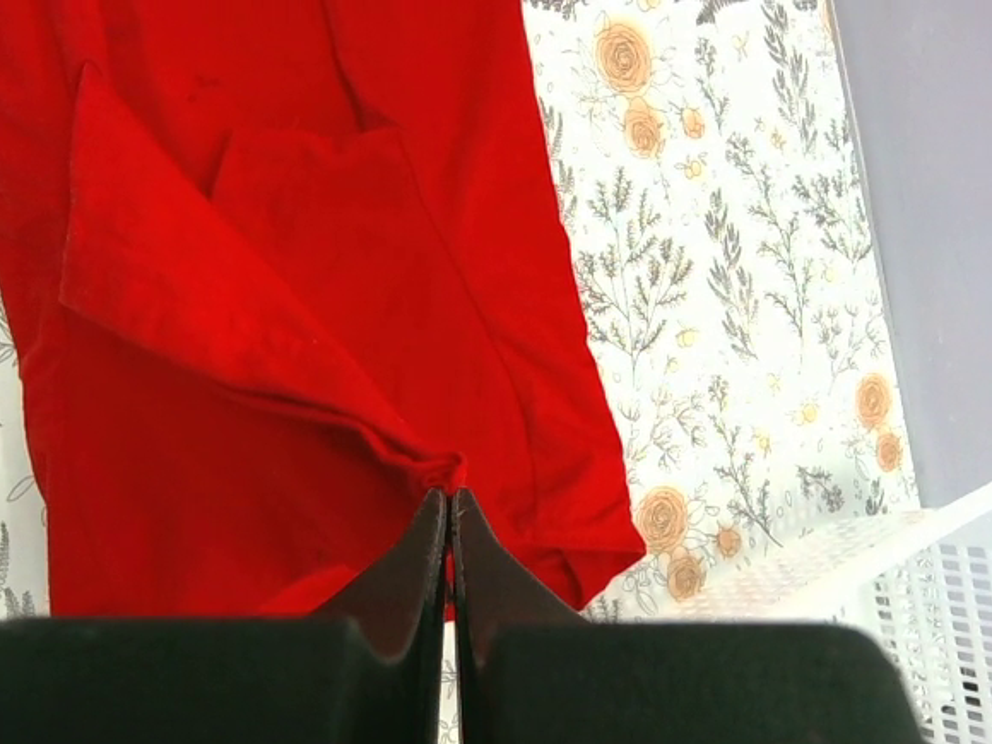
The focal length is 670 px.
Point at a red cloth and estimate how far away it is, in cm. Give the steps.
Position in the image: (277, 243)
Edge pixels: (19, 354), (561, 230)
Size in the image = sqrt((561 - 19)^2 + (354 - 230)^2) = 556 px
Real size: about 24.8 cm
Distance = focal length * real size / size in the image = 670 * 24.8 / 556 = 29.9 cm
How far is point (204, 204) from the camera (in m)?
0.246
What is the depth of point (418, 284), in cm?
31.5
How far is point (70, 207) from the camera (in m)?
0.241
